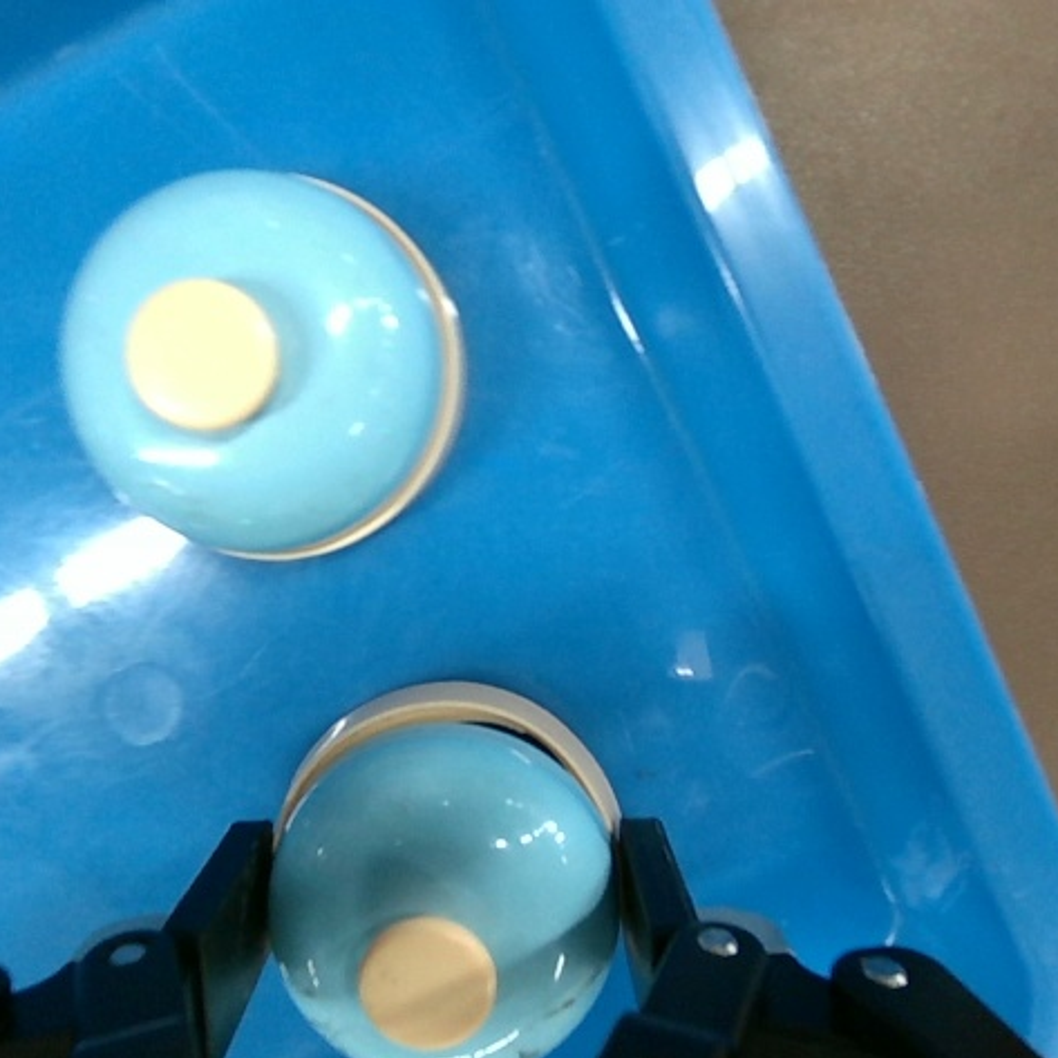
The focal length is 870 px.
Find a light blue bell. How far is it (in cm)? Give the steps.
Position in the image: (441, 886)
Opposite edges: (271, 898), (616, 898)
Apparent size = 616 − 271 = 345 px
True size ≈ 5.2 cm
Distance from the camera = focal length × true size / apparent size = 870 × 5.2 / 345 = 13.1 cm
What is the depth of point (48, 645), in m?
0.162
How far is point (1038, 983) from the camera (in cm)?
13.2
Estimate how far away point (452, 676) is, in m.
0.161
